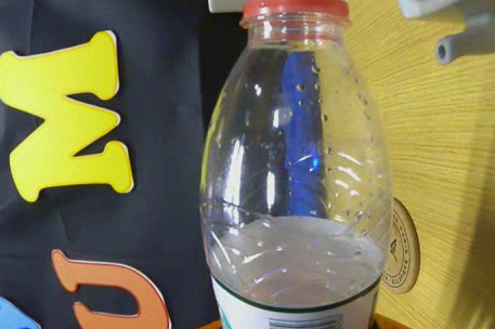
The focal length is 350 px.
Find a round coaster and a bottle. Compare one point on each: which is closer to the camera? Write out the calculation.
Round coaster: at (401, 265), depth ≈ 31.5 cm
Bottle: at (295, 162), depth ≈ 8.6 cm
Compare the depths: 8.6 < 31.5
Answer: bottle
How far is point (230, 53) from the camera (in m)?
0.598
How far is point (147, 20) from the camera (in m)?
0.559
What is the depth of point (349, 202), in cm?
9.0
